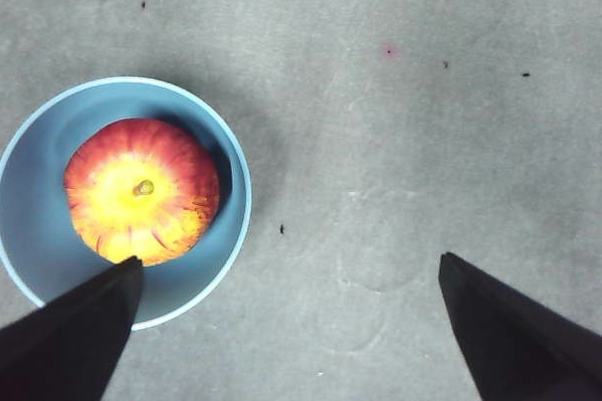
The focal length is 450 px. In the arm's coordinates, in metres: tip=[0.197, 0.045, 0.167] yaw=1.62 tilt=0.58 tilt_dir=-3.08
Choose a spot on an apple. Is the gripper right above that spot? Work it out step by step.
Apple: pixel (140, 179)
Spot straight below the gripper: (293, 260)
Error right in the image ≈ -0.070 m
Error up in the image ≈ 0.037 m
Image right, in the arm's axes = (cos(yaw), sin(yaw)) = (cos(1.62), sin(1.62)) = (-0.049, 0.999)
Image up, in the arm's axes = (-sin(yaw), cos(yaw)) = (-0.999, -0.049)
Move = error right × image right + error up × image up = -0.070 × (-0.049, 0.999) + 0.037 × (-0.999, -0.049) = (-0.034, -0.072) m
New position = tip + move = (0.197, 0.045) + (-0.034, -0.072) = (0.163, -0.027) m
Length of the move = √((-0.034)² + (-0.072)²) = 0.080 m
Lined up (within 0.02 m)? 0.080 ≥ 0.02, so no
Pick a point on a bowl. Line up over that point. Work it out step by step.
Bowl: pixel (46, 257)
Spot straight below the gripper: (293, 260)
Error right in the image ≈ -0.122 m
Error up in the image ≈ 0.002 m
Image right, in the arm's axes = (cos(yaw), sin(yaw)) = (cos(1.62), sin(1.62)) = (-0.049, 0.999)
Image up, in the arm's axes = (-sin(yaw), cos(yaw)) = (-0.999, -0.049)
Move = error right × image right + error up × image up = -0.122 × (-0.049, 0.999) + 0.002 × (-0.999, -0.049) = (0.004, -0.122) m
New position = tip + move = (0.197, 0.045) + (0.004, -0.122) = (0.201, -0.077) m
Length of the move = √(0.004² + (-0.122)²) = 0.122 m
Lined up before moving (within 0.02 m)? 0.122 ≥ 0.02, so no
